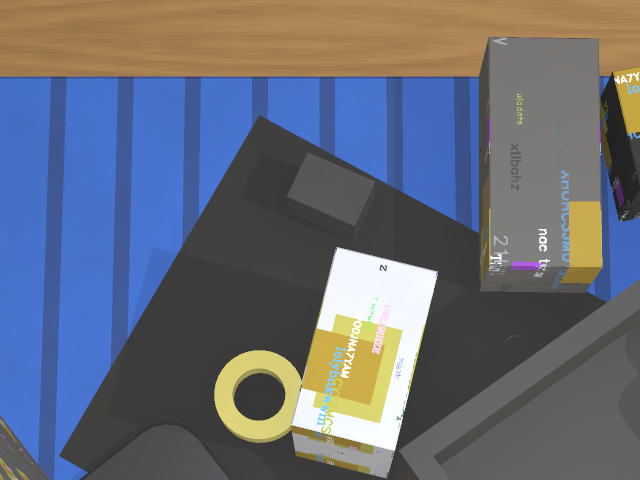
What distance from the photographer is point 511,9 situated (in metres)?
2.135

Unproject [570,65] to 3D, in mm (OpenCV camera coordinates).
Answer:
(149, -104, 1144)

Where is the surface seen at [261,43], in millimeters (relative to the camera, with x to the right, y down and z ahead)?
(-65, -218, 2129)

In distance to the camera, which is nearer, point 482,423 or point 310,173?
point 482,423

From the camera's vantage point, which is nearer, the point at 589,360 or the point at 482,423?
the point at 482,423

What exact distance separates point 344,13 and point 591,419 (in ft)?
3.403

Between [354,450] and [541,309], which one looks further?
[541,309]

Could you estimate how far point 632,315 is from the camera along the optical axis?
107.9 centimetres

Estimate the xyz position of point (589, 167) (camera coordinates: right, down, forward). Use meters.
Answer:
(0.158, -0.043, 1.130)

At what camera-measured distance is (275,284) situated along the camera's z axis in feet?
3.925

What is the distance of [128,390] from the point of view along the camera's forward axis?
118.2cm

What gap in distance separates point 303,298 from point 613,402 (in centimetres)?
20.1

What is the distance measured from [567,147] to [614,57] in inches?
40.02

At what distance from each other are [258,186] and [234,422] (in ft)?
0.503

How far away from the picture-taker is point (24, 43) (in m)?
2.131

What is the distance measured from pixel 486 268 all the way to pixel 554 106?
0.104m

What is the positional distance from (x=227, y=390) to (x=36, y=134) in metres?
0.208

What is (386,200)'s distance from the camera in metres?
1.208

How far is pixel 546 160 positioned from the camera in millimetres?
1131

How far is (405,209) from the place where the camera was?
120.6 centimetres

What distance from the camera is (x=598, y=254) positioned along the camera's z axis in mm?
1118
